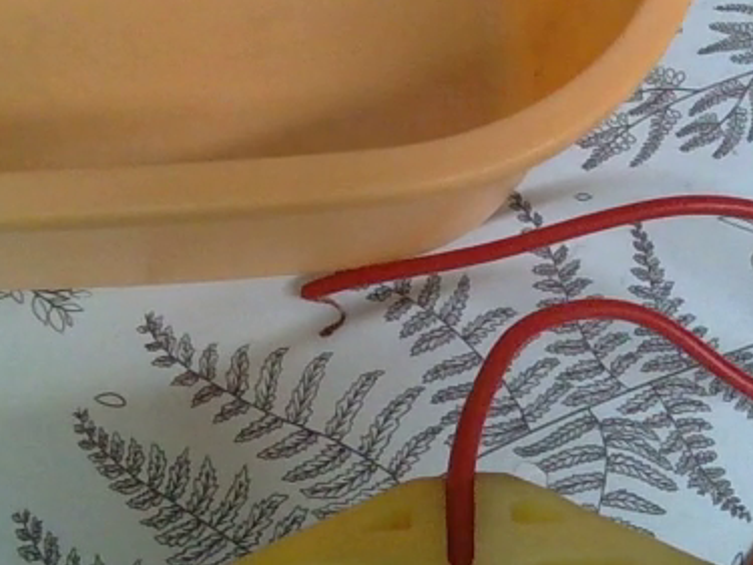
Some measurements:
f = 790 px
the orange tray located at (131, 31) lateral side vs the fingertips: Left
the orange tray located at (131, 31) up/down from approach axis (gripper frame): Up 4 centimeters
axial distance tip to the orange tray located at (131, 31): 9 centimeters
